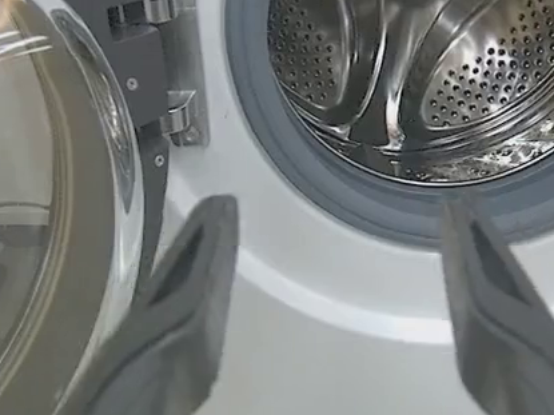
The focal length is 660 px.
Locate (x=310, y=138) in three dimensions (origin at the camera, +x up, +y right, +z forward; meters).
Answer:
(0.053, 0.025, 0.499)

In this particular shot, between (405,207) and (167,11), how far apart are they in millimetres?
228

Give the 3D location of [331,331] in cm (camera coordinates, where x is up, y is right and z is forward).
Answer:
(-10.1, 4.4, 53.2)

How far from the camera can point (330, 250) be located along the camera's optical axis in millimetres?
516

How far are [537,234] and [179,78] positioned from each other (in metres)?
0.294

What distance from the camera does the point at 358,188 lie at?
50.0cm

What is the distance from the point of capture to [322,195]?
0.496 meters

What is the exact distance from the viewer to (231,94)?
46.6 centimetres

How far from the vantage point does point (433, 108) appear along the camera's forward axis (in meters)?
0.830

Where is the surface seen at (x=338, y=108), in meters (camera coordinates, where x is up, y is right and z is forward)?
(0.128, 0.078, 0.837)

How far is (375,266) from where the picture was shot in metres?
0.519

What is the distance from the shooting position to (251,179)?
0.495 meters

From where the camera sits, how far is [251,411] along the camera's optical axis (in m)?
0.583

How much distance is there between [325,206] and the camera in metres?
0.500
